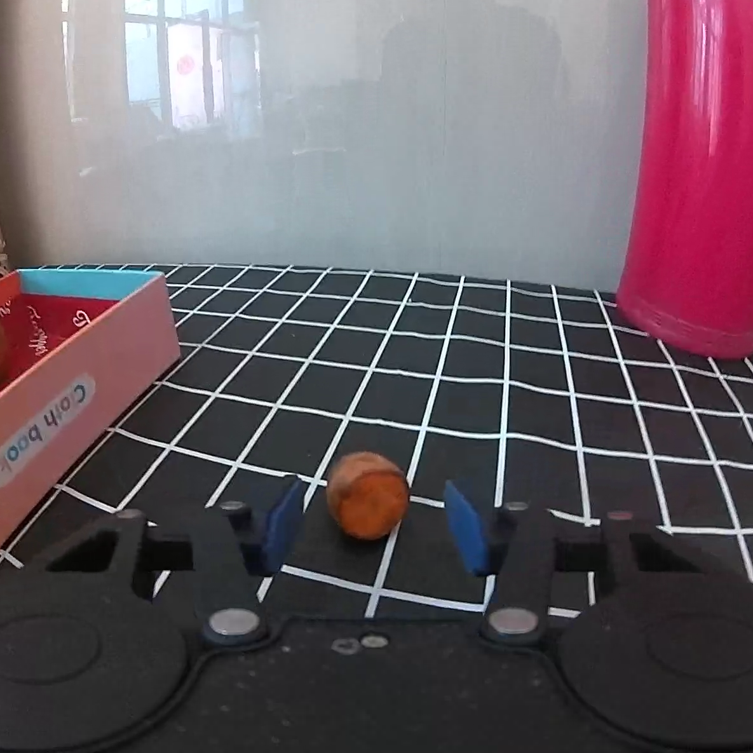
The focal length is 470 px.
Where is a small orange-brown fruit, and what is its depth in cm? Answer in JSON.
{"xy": [366, 488], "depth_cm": 16.0}
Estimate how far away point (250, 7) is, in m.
0.34
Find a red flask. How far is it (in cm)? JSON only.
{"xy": [723, 164], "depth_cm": 22.6}
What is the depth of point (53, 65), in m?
0.39
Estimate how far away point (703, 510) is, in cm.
16.9
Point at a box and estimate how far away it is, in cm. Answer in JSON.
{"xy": [91, 336], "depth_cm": 20.2}
